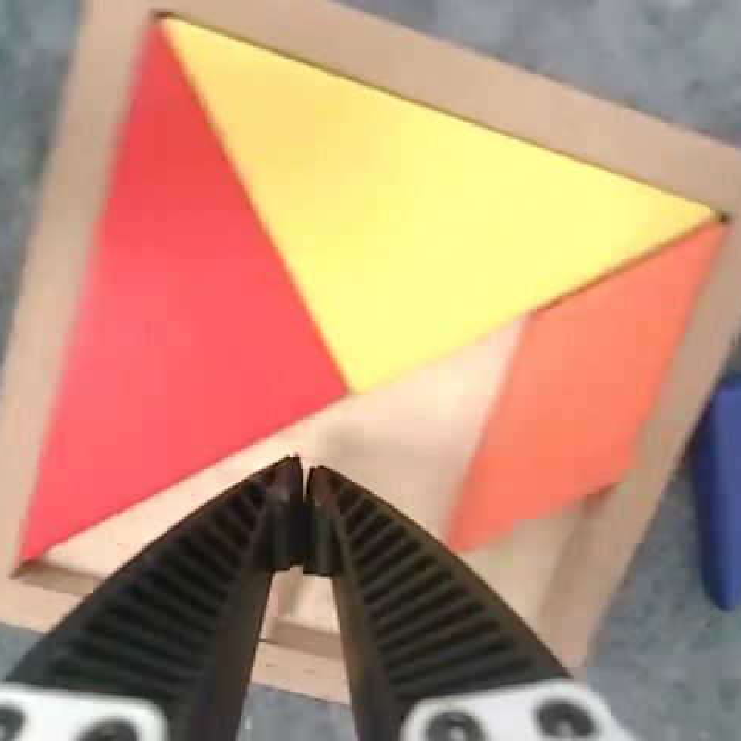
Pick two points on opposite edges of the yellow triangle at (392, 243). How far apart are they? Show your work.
True size ≈ 4.7 cm
Edge pixels: (345, 376), (439, 113)
Size in the image = √((439 − 345)² + (376 − 113)²) = 279 px
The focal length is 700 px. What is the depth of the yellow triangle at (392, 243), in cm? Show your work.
Depth = focal length × true size / size in the image = 700 × 4.7 / 279 = 11.8 cm
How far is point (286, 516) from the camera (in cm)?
11.2
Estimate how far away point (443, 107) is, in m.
0.115
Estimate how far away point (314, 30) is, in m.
0.111
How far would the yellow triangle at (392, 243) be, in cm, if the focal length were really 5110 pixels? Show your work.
Depth = focal length × true size / size in the image = 5110 × 4.7 / 279 = 86.1 cm
